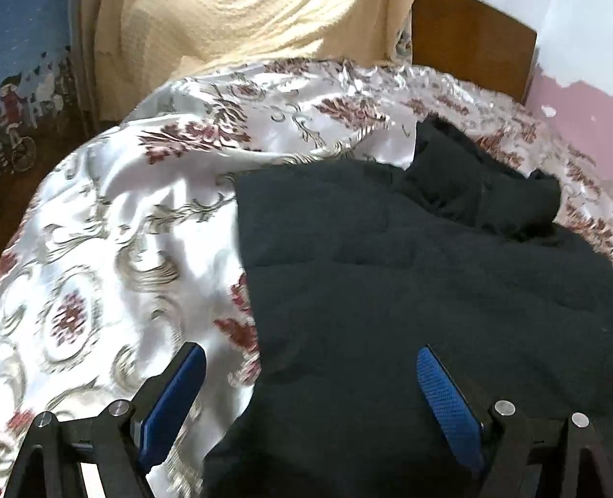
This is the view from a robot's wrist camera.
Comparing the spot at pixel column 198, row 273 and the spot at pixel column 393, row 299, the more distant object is the spot at pixel column 198, row 273.
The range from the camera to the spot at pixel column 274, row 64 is 599 millimeters.
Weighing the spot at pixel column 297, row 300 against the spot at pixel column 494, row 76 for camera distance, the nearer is the spot at pixel column 297, row 300.
